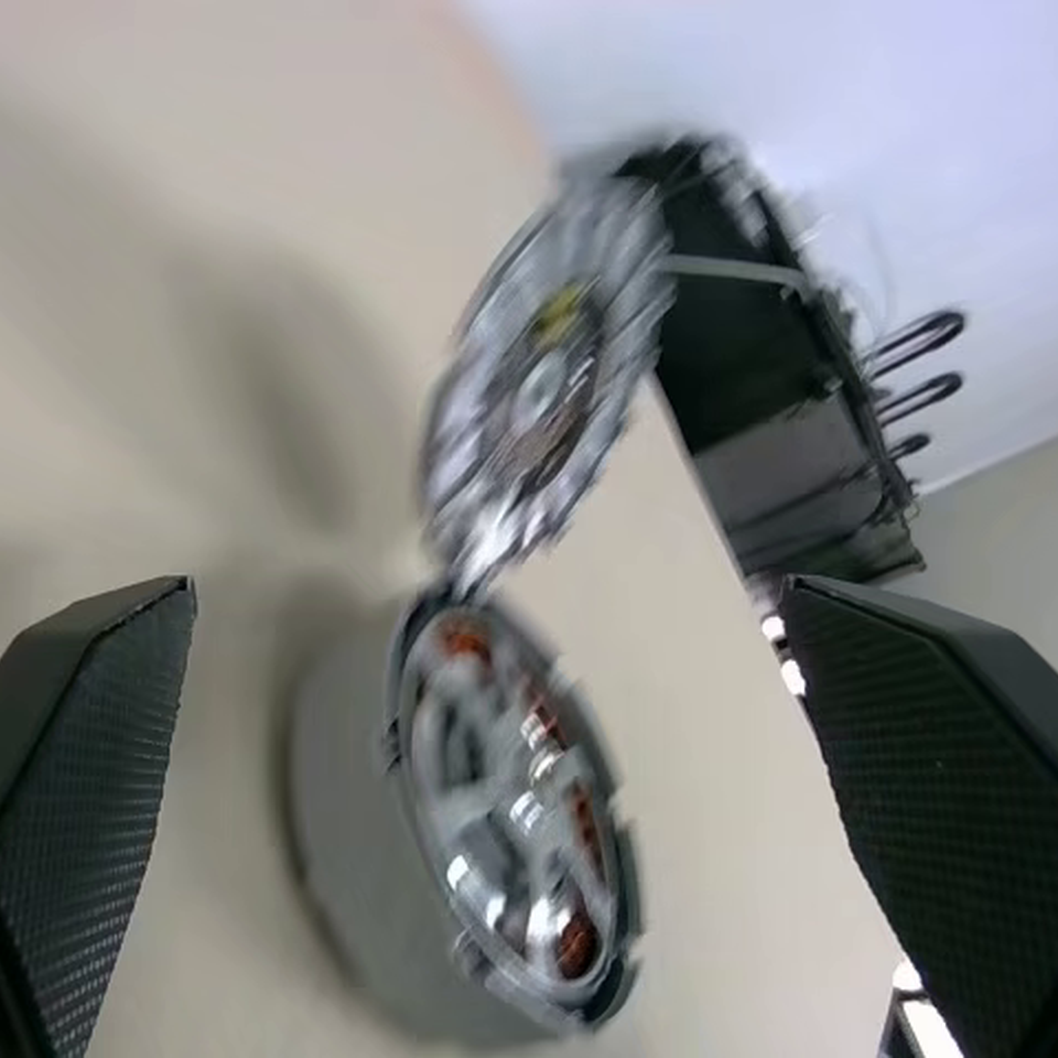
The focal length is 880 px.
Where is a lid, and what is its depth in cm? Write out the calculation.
Location: (556, 336)
Endpoints: (452, 573), (628, 183)
Size in the image = √((628 - 452)² + (573 - 183)²) = 428 px
Actual size ≈ 9.4 cm
Distance from the camera = focal length × actual size / size in the image = 880 × 9.4 / 428 = 19.3 cm
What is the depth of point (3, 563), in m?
0.139
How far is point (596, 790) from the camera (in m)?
0.226
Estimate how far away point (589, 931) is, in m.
0.193
